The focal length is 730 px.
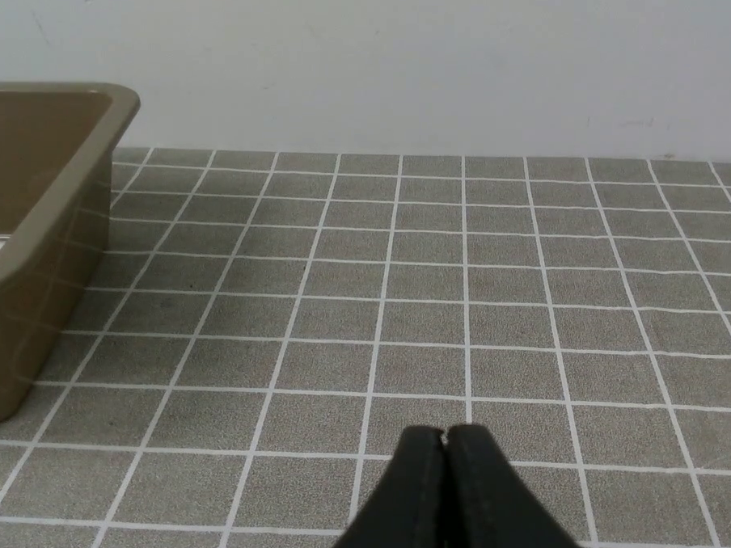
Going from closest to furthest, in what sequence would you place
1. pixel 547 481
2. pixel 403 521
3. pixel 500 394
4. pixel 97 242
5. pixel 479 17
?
pixel 403 521
pixel 547 481
pixel 500 394
pixel 97 242
pixel 479 17

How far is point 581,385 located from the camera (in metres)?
0.363

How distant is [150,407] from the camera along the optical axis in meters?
0.359

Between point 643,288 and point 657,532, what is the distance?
0.181 m

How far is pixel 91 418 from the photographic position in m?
0.354

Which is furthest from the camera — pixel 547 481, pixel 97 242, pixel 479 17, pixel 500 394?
pixel 479 17

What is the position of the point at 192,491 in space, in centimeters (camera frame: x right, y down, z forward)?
(-7.3, 9.2, 31.5)

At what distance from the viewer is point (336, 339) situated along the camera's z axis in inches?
15.72

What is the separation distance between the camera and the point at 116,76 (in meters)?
0.572

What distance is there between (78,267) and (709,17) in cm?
45.5

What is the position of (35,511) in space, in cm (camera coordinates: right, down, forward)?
(-13.4, 9.7, 31.0)

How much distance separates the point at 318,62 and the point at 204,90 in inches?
3.59

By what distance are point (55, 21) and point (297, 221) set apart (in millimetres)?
229

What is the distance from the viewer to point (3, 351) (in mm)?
335

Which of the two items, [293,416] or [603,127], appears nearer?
[293,416]

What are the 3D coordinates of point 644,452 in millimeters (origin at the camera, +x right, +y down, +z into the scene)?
(127, 81, 325)

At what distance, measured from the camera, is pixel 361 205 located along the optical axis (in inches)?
20.69

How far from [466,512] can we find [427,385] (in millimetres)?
278

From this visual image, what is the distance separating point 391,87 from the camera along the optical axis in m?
0.565

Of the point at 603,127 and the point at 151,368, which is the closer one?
the point at 151,368

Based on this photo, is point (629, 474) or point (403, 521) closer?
point (403, 521)

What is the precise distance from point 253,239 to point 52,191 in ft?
0.531

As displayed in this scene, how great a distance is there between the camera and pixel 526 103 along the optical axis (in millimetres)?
566
